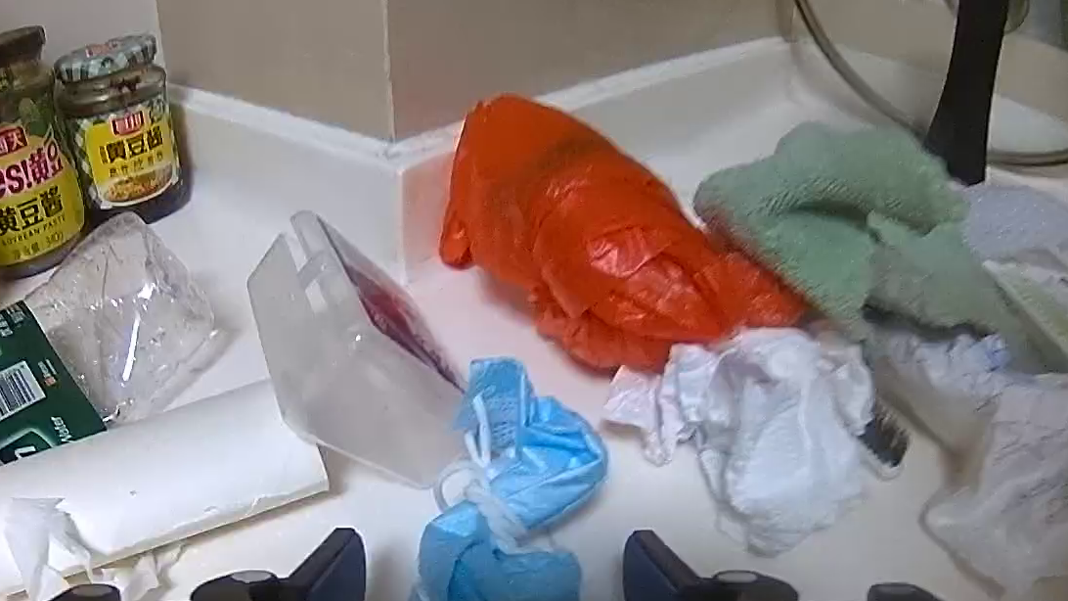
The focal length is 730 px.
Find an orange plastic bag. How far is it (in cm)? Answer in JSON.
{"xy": [585, 237], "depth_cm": 21.7}
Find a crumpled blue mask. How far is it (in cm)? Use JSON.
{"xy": [507, 521], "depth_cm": 16.9}
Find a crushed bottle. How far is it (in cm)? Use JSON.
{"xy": [57, 354], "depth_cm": 23.7}
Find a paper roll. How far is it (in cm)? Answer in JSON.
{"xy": [155, 491], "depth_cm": 18.3}
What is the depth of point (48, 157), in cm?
31.1
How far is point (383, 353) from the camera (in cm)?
18.4
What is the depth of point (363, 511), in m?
0.210
